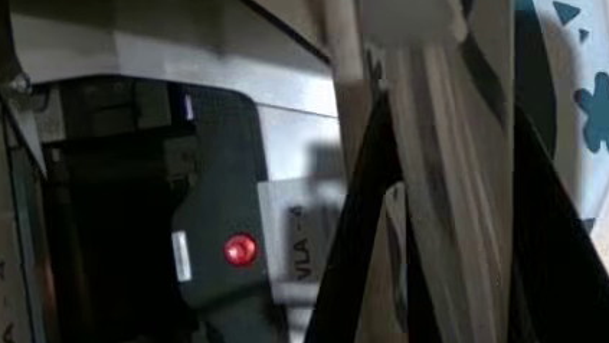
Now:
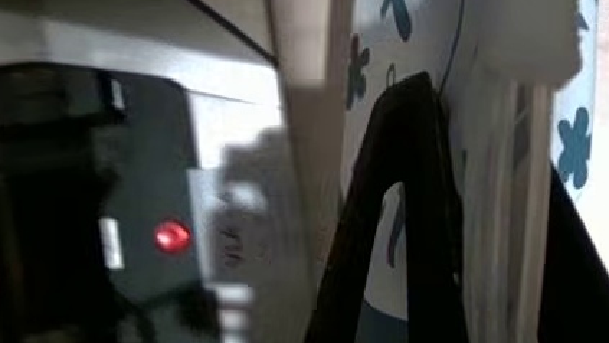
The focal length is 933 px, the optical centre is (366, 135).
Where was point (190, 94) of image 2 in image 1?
[258, 106]
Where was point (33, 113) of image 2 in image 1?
[107, 125]
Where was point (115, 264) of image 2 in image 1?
[185, 276]
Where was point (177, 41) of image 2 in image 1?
[246, 52]
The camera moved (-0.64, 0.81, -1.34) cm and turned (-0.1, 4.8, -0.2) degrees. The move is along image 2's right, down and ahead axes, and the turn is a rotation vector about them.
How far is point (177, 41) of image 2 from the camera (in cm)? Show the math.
Same point in image 1: (246, 52)
Lens distortion: small
Without the rotation = (246, 52) rotated by (0.1, -4.8, 0.2) degrees = (166, 49)
Shift in x = 166 - 177 = -11 px
Pixels from centre = 166 - 366 = -200 px
Depth = (focal length × move right - pixels from centre × move ahead) / shift = (933 × (-0.64) - (-200) × (-1.34)) / (-11) = (-597.12 - 268) / (-11) = -865.12 / (-11) = 78.6 cm
